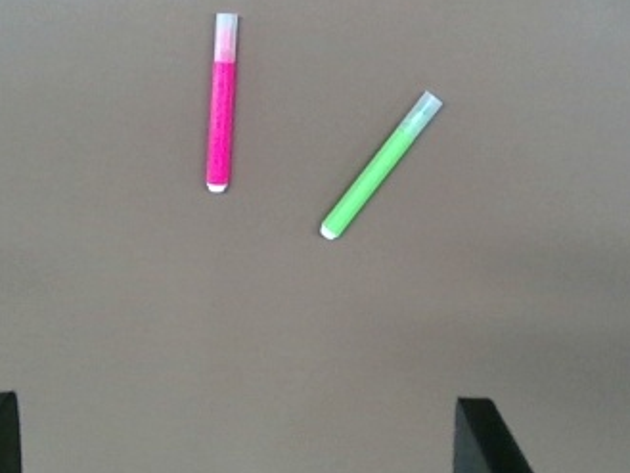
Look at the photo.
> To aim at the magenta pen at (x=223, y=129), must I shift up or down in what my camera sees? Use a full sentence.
Per the wrist feed, pointing the jaws at the magenta pen at (x=223, y=129) needs a move up.
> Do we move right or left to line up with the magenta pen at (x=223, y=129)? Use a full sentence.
Relative to the gripper, the magenta pen at (x=223, y=129) is on the left.
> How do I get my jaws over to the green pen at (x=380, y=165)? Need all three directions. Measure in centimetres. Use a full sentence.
Seen from the gripper's frame, the fingertips reach the green pen at (x=380, y=165) by moving 7.8 centimetres right, 0.1 centimetres up and 38.9 centimetres forward.
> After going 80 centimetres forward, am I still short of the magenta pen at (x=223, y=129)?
no
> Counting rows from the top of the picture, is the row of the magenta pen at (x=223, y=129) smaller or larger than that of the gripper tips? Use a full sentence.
The row number is smaller for the magenta pen at (x=223, y=129).
